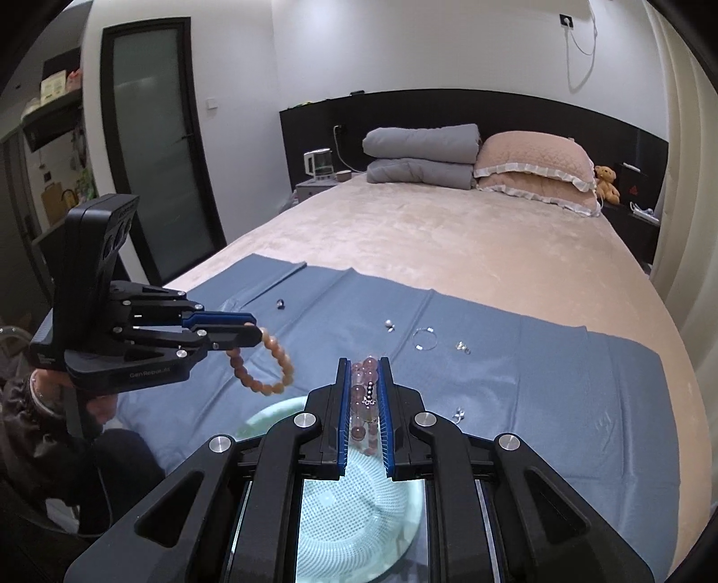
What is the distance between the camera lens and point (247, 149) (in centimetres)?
183.5

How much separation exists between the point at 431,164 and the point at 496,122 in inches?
23.06

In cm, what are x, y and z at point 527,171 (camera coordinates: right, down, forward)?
(81.9, -60.8, 105.2)

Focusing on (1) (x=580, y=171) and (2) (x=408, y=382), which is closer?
(2) (x=408, y=382)

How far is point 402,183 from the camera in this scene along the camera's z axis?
1.401 meters

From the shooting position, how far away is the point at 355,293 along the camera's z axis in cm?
56.0

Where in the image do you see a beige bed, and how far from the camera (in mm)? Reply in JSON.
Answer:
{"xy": [448, 242], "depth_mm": 734}

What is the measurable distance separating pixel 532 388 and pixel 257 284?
0.606 meters

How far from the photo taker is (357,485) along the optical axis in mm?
254

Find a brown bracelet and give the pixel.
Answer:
(269, 363)

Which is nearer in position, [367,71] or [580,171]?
[580,171]

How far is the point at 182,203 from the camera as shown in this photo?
1.543 m

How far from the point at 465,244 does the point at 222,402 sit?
2.253 ft

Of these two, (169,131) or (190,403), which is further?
(169,131)

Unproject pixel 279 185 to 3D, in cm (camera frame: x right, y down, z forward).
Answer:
(-68.4, -99.1, 224.6)

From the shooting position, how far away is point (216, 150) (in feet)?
5.296

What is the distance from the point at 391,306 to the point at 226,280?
0.450 meters

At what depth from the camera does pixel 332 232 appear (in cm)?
86.7

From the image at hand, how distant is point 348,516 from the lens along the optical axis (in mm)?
227
